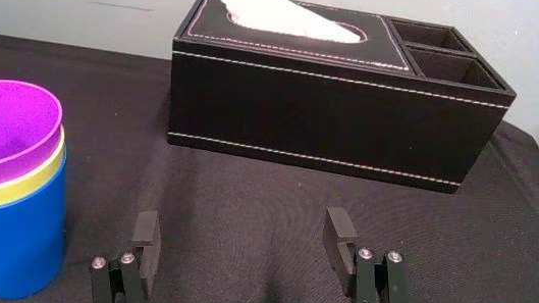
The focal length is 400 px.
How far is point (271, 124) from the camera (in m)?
0.310
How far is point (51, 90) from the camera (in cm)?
38.2
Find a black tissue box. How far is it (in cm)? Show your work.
Location: (401, 106)
Opposite edges: (172, 62), (501, 118)
Apparent size = sqrt((501 - 172)^2 + (118 - 62)^2) = 334 px
Real size: about 23.3 cm
Distance = focal length * real size / apparent size = 400 * 23.3 / 334 = 27.9 cm
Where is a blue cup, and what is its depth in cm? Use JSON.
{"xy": [10, 244], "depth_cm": 18.1}
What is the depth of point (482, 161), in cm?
36.4
